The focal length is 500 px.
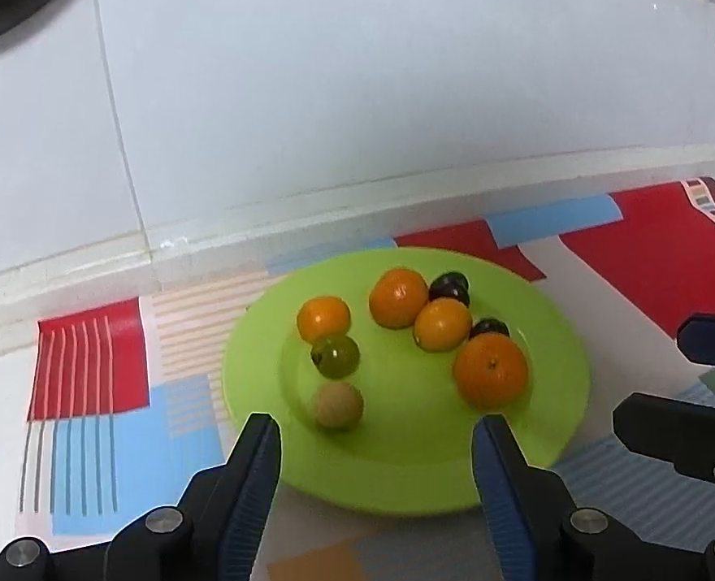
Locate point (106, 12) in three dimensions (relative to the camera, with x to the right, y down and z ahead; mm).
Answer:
(-159, -174, 249)

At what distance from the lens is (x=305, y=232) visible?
0.377m

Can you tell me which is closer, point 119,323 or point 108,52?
point 108,52

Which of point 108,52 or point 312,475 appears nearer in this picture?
point 312,475

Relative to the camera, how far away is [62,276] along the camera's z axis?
331 mm

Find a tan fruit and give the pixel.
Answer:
[338, 407]

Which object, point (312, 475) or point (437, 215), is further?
point (437, 215)

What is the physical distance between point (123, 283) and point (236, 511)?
11.97 inches

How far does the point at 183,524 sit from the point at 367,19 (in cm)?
33.1

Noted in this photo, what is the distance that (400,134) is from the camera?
374mm

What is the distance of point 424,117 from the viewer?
1.216 feet

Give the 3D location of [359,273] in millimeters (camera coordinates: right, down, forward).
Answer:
(1, -12, 363)

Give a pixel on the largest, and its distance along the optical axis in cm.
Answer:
[490,370], 25.4 cm

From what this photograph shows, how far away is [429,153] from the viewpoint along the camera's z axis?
0.392 metres

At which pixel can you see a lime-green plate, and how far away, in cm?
(423,468), 23.5 cm

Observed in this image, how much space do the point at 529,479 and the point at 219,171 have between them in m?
0.311

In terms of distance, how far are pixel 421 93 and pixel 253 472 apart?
330 millimetres

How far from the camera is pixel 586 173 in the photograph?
17.45 inches

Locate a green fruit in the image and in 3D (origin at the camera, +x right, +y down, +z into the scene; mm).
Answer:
[335, 356], at (-12, 38, 286)

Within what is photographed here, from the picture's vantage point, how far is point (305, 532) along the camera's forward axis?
22.0cm

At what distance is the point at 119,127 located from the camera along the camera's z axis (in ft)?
0.971
